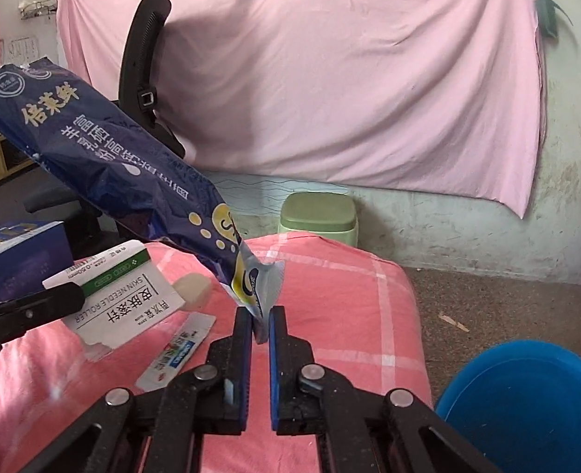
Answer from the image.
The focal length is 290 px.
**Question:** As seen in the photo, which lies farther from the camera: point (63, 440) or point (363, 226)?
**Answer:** Of point (63, 440) and point (363, 226), the camera is farther from point (363, 226).

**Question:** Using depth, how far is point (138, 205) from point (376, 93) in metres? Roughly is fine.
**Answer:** The vector from point (138, 205) to point (376, 93) has a length of 0.89m.

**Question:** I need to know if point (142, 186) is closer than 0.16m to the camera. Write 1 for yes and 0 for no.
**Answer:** 1

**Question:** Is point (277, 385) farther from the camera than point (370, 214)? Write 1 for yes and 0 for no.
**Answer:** 0

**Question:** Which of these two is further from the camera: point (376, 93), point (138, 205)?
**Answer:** Of point (376, 93) and point (138, 205), the one with the larger depth is point (376, 93).

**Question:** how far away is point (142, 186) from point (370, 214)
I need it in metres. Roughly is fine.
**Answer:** The vector from point (370, 214) to point (142, 186) has a length of 1.03m.

